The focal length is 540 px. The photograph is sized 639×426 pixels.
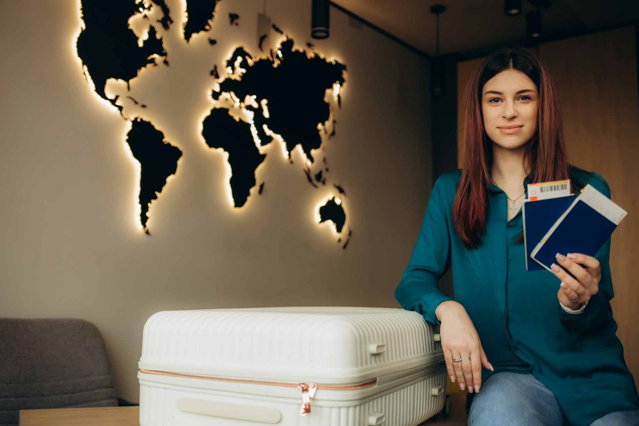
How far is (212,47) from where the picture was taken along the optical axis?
117 inches

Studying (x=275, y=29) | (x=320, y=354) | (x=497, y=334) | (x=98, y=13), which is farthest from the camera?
(x=275, y=29)

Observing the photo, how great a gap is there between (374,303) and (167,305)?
1792 mm

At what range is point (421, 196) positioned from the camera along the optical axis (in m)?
4.73

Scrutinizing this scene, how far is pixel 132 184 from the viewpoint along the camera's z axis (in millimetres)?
2561

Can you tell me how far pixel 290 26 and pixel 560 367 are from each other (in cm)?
300

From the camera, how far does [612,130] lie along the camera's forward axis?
3653 millimetres

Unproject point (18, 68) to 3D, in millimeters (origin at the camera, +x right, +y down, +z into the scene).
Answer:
(-1230, -590, 2212)

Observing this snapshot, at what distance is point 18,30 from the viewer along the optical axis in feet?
7.29

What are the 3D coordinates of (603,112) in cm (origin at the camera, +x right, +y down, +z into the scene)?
(195, -69, 369)

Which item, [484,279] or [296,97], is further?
[296,97]

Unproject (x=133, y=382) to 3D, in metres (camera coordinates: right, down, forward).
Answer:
(-0.87, 0.80, 2.57)

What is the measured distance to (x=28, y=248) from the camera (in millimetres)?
2205

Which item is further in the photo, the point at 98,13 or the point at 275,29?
the point at 275,29

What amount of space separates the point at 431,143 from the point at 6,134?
140 inches

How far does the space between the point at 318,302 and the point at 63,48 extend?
2.05 metres

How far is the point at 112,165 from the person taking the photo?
98.0 inches

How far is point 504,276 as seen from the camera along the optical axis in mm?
1042

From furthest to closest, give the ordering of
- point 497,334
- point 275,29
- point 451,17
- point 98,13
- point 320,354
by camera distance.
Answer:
point 451,17, point 275,29, point 98,13, point 497,334, point 320,354

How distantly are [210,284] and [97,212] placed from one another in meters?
0.72

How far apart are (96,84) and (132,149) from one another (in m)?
0.33

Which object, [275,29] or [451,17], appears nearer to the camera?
[275,29]

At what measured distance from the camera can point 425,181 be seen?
4802 millimetres
